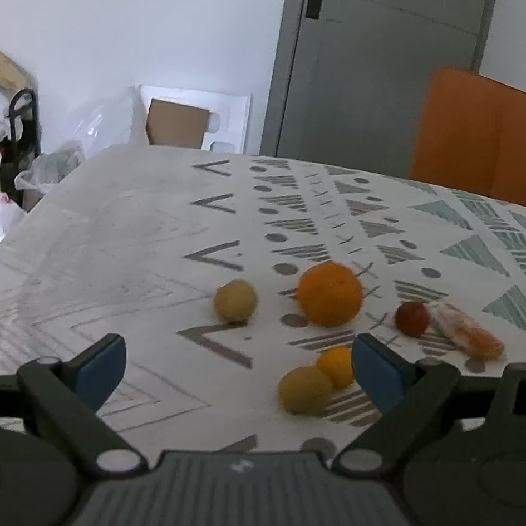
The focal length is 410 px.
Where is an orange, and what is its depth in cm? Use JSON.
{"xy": [329, 290], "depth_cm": 24.9}
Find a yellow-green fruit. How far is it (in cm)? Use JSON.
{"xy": [237, 298], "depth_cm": 24.6}
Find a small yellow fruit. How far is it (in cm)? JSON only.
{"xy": [333, 360], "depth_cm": 21.4}
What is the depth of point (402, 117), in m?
1.621
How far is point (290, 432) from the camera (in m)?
0.193
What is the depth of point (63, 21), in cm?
141.2
